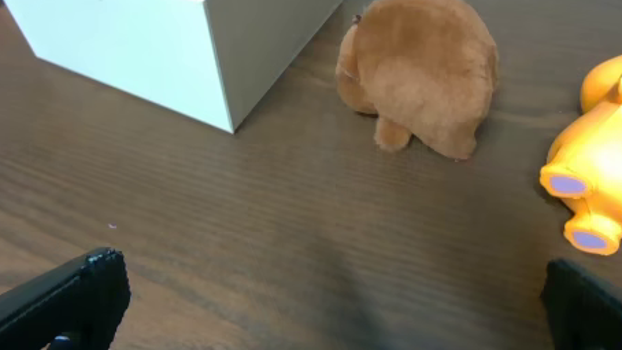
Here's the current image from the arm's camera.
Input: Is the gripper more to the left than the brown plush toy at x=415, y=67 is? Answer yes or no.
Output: yes
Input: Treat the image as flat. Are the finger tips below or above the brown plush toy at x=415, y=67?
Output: below
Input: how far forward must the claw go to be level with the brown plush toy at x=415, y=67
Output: around 166 millimetres
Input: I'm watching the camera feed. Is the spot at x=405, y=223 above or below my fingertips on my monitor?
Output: above
